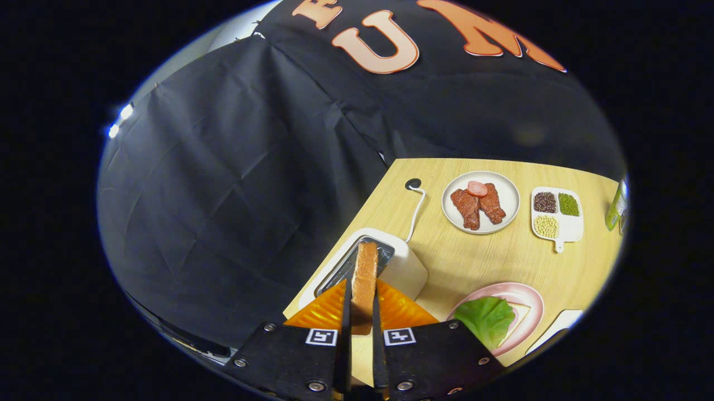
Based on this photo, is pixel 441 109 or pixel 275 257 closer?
pixel 441 109

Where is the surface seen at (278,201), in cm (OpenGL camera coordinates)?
(-40.4, 3.6, -81.5)

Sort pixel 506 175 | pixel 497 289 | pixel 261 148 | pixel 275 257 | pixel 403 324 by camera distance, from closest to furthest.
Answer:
pixel 403 324
pixel 497 289
pixel 506 175
pixel 261 148
pixel 275 257

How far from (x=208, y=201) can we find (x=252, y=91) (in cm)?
65.2

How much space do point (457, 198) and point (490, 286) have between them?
10.56 inches

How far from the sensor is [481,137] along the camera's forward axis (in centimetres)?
52.7

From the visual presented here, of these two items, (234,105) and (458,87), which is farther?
(234,105)

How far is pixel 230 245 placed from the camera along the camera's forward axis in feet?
2.212

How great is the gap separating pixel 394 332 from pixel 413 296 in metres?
0.277

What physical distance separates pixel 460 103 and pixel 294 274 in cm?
117.4

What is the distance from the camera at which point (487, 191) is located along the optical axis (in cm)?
37.7

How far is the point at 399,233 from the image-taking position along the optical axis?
0.474m

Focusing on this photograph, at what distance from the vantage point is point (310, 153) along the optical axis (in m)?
0.899

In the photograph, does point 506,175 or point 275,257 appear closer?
point 506,175

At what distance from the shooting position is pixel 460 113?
0.508 meters

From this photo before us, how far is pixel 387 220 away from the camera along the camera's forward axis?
0.527 metres

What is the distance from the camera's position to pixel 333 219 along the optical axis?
3.390 ft

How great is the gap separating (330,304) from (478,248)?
1.160ft

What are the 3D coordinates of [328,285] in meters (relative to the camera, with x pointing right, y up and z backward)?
(-0.053, -0.144, -0.266)

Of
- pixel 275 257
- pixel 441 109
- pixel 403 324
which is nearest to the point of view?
pixel 403 324

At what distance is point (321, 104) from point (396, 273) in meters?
0.961

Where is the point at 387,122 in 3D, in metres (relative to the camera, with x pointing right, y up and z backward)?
(0.132, 0.518, -0.861)

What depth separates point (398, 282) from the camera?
241 mm
